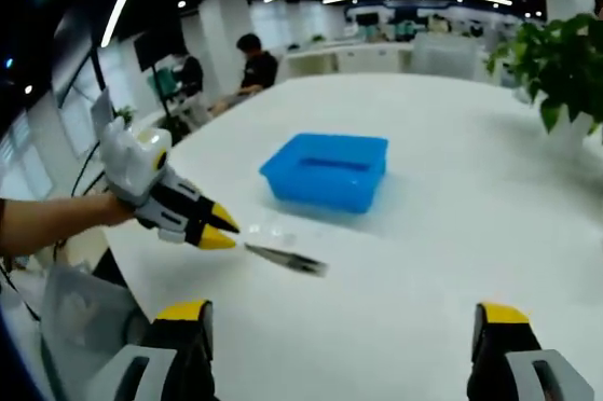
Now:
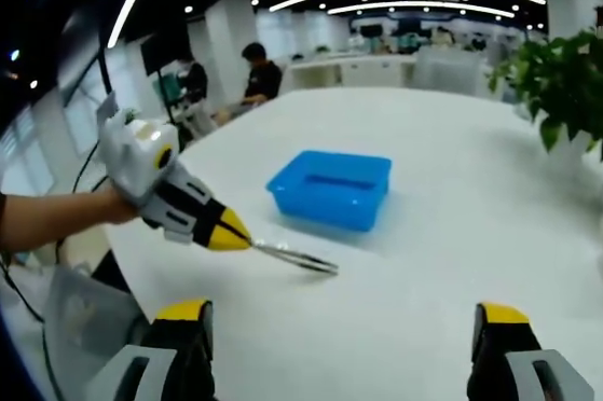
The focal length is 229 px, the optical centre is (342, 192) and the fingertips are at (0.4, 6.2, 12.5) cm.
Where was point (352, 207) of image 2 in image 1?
[348, 189]
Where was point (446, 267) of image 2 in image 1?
[444, 251]
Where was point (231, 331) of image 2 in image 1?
[227, 326]
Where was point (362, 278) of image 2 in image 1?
[359, 263]
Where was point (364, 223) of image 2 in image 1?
[360, 205]
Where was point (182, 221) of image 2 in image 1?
[176, 220]
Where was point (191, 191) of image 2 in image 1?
[183, 190]
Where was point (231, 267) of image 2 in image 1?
[224, 261]
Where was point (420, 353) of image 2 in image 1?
[420, 343]
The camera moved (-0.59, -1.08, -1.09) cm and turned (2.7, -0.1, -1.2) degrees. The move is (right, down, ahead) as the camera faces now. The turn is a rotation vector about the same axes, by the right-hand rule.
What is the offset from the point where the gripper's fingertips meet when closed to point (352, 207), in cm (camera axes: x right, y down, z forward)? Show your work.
In image 1: (348, 189)
Lens distortion: small
Without the rotation = (348, 189) rotated by (-2.7, 0.1, 1.2) degrees = (348, 200)
Parallax in y = 200 - 207 = -7 px, too small to triangulate
Depth by eye ≈ 28.7 cm
Right of the camera = (x - centre x) × depth / focal length = (352 - 342) × 28.7 / 229 = 1.3 cm
Down from the camera = (y - centre y) × depth / focal length = (207 - 192) × 28.7 / 229 = 1.9 cm
Offset = (right, down, depth) - fingertips = (1.3, 1.9, 28.7) - (0.4, 6.2, 12.5) = (0.9, -4.3, 16.2) cm
Between the fingers? no
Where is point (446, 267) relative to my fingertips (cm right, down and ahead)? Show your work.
In image 1: (444, 251)
Lens distortion: too large to triangulate
Depth by eye ≈ 25.1 cm
Right of the camera ≈ 12.9 cm
Down from the camera ≈ 9.3 cm
Offset = (right, down, depth) - fingertips = (12.9, 9.3, 25.1) - (0.4, 6.2, 12.5) = (12.5, 3.1, 12.6) cm
Between the fingers? no
